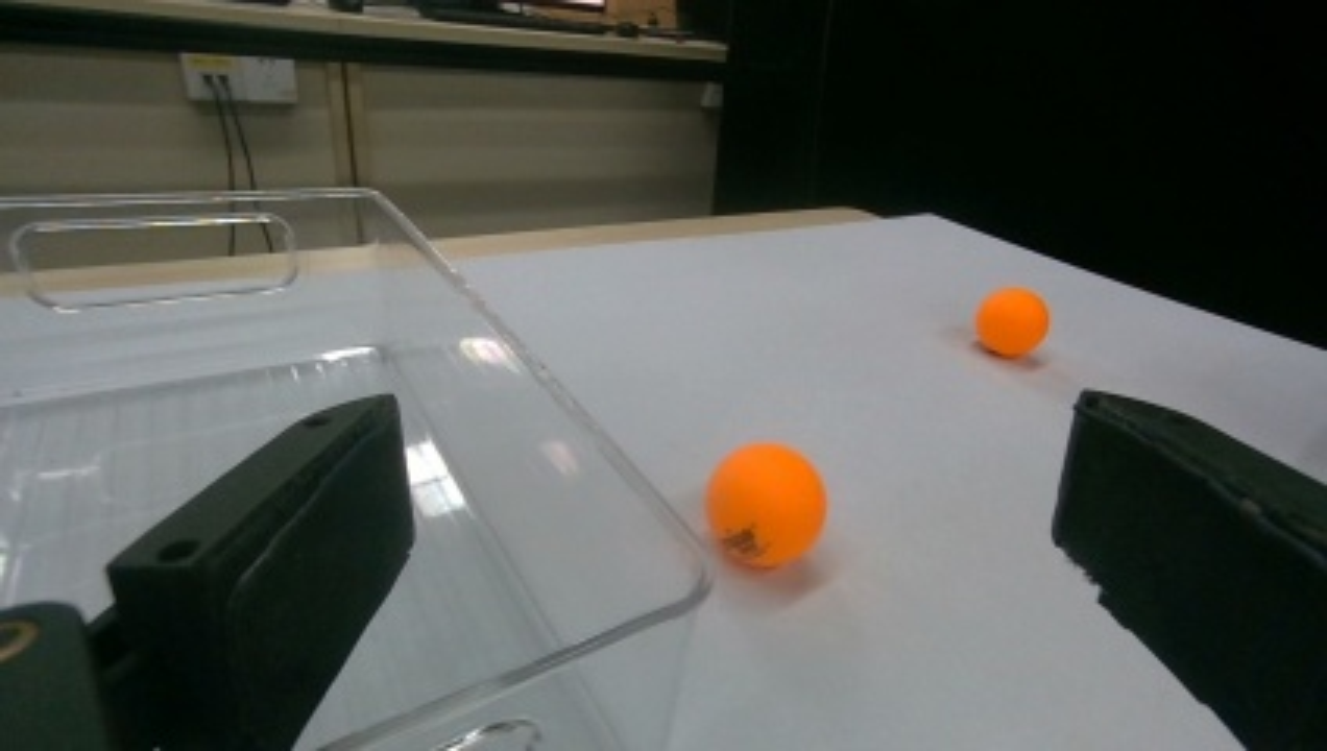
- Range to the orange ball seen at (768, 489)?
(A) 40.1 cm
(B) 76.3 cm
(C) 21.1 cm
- C
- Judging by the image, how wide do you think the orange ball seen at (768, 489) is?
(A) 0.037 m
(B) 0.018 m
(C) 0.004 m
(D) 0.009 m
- A
